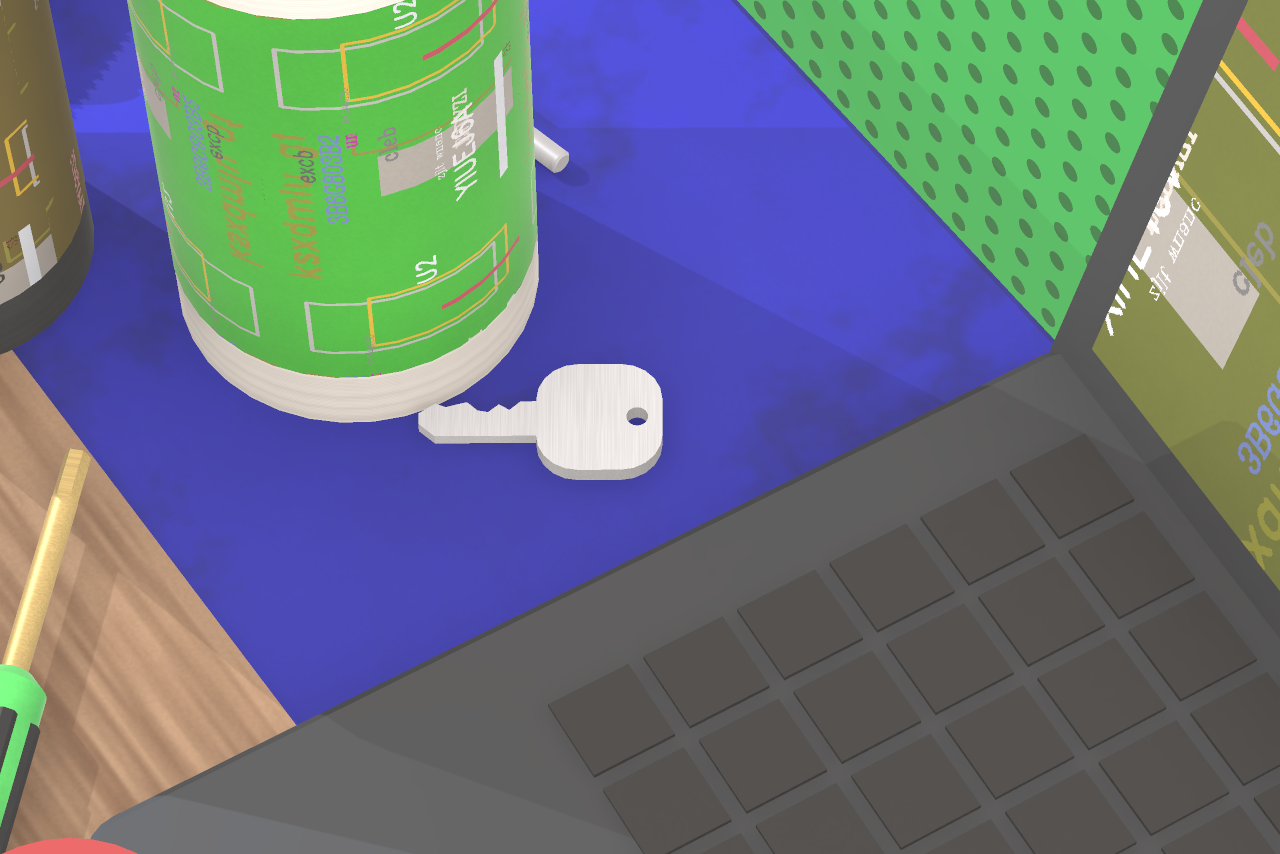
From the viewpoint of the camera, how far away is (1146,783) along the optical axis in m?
0.667

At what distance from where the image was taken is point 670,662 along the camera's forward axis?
0.681 metres

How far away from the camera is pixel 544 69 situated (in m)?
0.770

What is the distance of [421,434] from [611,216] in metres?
0.061

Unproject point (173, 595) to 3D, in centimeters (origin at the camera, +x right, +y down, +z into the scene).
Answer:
(-8.4, 3.0, 70.3)

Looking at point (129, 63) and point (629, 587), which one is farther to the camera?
point (129, 63)

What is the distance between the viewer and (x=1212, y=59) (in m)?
0.654

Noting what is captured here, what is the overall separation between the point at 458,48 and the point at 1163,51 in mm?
514

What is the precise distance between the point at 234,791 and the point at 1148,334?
179 mm

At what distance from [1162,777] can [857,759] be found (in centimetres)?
5.2

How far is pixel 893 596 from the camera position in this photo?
68.8 centimetres

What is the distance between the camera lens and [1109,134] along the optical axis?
1180mm

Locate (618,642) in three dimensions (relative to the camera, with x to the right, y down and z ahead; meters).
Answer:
(-0.004, 0.038, 0.684)

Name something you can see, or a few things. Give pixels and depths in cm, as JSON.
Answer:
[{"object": "key", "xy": [570, 422], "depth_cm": 72.0}]

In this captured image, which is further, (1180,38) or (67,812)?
(1180,38)

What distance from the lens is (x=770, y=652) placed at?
68.2 cm

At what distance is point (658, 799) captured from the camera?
66.6 centimetres
